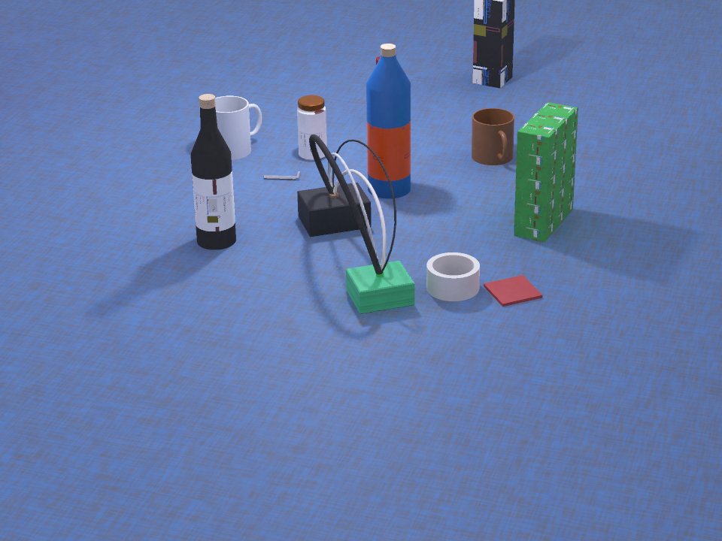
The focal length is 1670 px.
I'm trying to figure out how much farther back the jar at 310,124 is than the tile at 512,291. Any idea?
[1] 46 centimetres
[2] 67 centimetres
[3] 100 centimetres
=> [1] 46 centimetres
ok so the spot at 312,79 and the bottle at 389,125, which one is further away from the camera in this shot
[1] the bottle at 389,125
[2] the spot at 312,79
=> [2] the spot at 312,79
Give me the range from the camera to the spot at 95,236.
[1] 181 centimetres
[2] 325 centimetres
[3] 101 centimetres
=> [2] 325 centimetres
